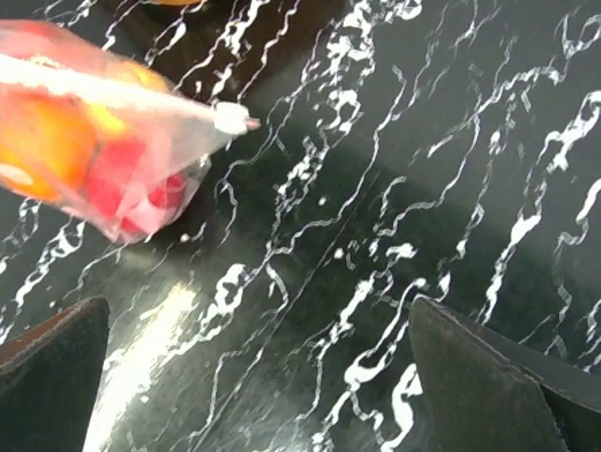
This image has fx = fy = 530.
The range from the camera to the spot at (x=175, y=340) is 17.4 in.
The camera is separated from the spot at (x=254, y=316) by 17.5 in.
The range from the camera to the spot at (x=259, y=405) is 16.7 in.
As the crow flies, the spot at (x=423, y=159) to the spot at (x=175, y=340) is 10.5 in.
The estimated depth of the spot at (x=399, y=445) from the camera is 16.3 in.
The scene depth at the spot at (x=212, y=356) is 17.2 in.
The picture puts the spot at (x=484, y=259) at a depth of 17.7 in.
The distance from the camera to the spot at (x=423, y=159) is 18.8 in.
